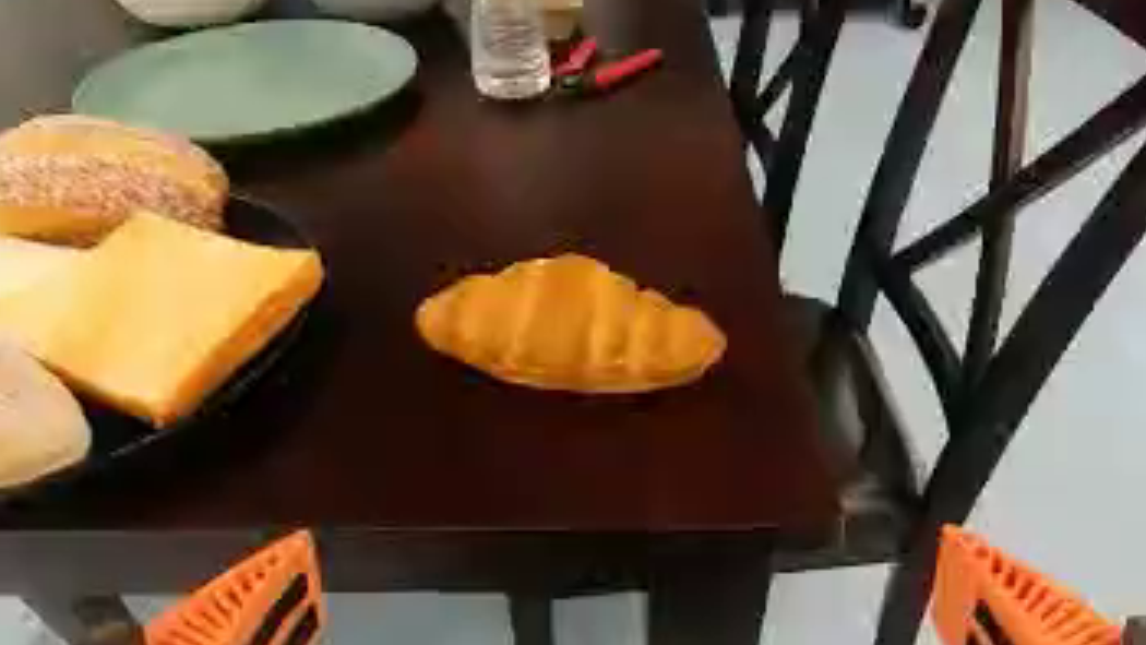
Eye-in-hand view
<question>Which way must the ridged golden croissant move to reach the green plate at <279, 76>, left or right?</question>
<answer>left</answer>
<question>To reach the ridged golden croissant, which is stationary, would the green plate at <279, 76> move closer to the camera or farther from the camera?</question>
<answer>closer</answer>
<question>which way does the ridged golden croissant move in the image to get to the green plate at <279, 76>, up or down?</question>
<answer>up</answer>
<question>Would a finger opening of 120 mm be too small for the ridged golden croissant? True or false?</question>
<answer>false</answer>
